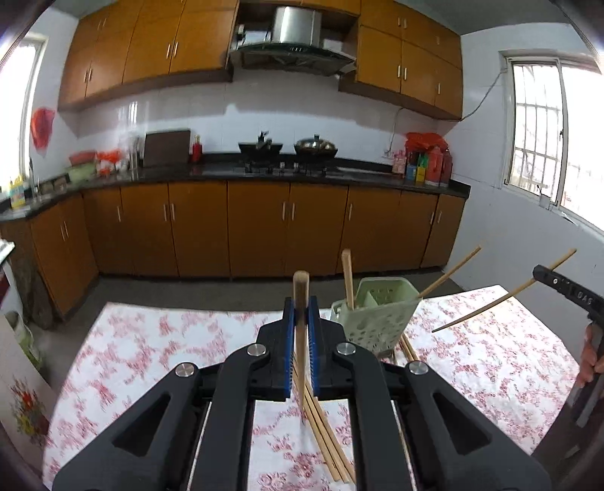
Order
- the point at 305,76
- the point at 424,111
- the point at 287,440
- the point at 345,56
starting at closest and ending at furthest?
the point at 287,440
the point at 345,56
the point at 305,76
the point at 424,111

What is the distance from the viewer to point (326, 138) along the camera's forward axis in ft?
6.054

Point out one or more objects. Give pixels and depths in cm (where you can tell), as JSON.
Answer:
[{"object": "stove", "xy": [283, 168], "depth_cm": 149.7}, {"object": "dark counter", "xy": [211, 174], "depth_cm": 131.3}, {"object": "steel range hood", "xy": [295, 42]}]

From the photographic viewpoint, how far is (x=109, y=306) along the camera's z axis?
15.39 inches

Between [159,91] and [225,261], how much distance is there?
5.205ft

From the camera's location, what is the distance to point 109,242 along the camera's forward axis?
1.281 m

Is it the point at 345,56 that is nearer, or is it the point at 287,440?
the point at 287,440

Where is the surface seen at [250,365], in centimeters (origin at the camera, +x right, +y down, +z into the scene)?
(-1.7, 3.9, 6.8)

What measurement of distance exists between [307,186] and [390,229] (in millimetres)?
719

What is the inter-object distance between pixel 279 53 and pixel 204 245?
1.400 meters

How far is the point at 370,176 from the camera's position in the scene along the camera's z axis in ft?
5.562

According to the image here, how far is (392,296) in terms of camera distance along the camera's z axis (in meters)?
0.373

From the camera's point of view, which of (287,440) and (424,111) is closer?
(287,440)

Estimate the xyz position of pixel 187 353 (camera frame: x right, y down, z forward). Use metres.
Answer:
(-0.201, 0.190, 0.343)

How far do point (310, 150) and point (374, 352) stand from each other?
1.440 m

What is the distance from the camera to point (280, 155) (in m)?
1.782

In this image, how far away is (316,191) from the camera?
1.443 metres

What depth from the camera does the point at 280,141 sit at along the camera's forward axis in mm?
1790
